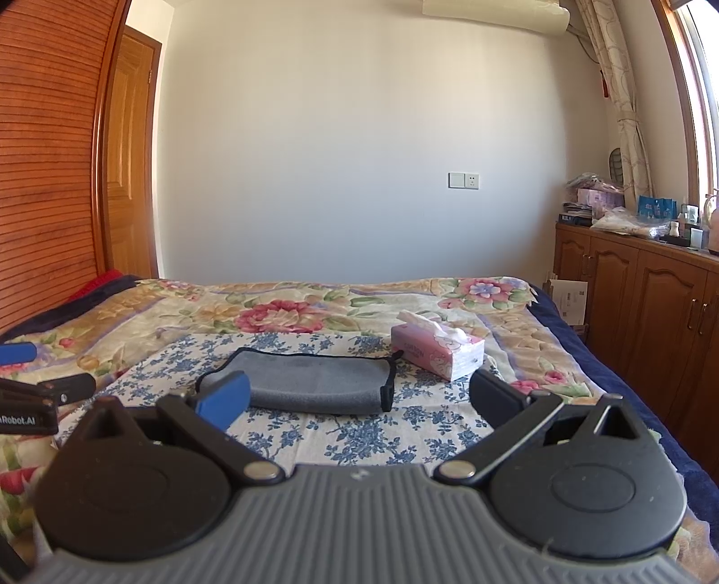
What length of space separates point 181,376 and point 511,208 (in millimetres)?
1812

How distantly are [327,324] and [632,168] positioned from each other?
64.97 inches

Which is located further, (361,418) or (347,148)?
(347,148)

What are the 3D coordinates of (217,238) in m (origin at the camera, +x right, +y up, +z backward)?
(-0.909, 0.349, -1.940)

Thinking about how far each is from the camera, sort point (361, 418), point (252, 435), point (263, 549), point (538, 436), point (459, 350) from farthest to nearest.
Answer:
1. point (459, 350)
2. point (361, 418)
3. point (252, 435)
4. point (538, 436)
5. point (263, 549)

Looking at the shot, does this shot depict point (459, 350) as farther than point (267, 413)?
Yes

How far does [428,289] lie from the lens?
1.083 meters

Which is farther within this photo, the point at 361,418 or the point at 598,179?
the point at 598,179

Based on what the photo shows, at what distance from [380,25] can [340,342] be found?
6.248ft

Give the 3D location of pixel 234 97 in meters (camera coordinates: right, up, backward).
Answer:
(-0.785, 1.216, -1.691)

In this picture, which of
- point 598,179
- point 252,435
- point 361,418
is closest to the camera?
point 252,435

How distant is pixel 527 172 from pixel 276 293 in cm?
154.6

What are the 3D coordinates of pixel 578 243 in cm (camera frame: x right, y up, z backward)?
(114.1, 26.9, -147.1)

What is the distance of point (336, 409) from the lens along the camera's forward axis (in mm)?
435

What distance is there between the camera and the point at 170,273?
2.031m

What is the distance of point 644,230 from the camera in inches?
37.58

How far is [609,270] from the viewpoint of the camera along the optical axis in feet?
3.909

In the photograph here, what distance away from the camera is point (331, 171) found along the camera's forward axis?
1785 millimetres

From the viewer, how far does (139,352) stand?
65.4 cm

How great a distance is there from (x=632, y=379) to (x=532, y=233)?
1053 mm

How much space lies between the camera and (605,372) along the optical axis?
54.6 centimetres

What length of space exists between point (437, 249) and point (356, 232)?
0.466 meters

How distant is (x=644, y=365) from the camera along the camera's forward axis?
3.002 feet
